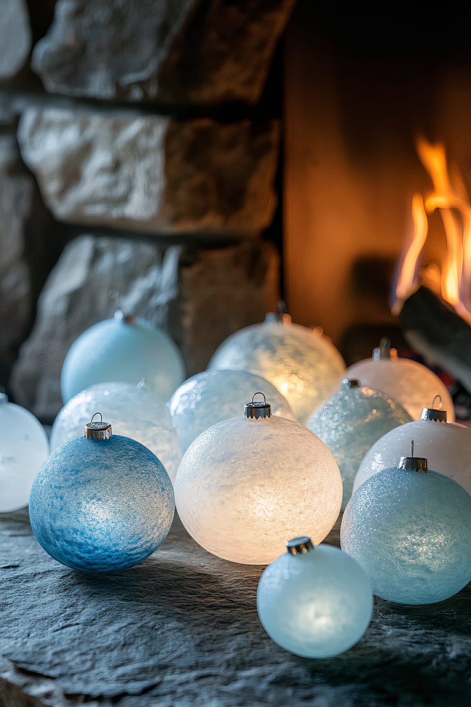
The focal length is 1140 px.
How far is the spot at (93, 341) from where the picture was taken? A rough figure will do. From the lens, the spot at (93, 341) is about 0.91 metres away.
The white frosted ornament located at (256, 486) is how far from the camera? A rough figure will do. Looking through the camera, the white frosted ornament located at (256, 486) is about 0.66 metres away.
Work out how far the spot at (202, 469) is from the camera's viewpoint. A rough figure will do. Seen from the camera, the spot at (202, 469) lies at a depth of 0.68 metres.
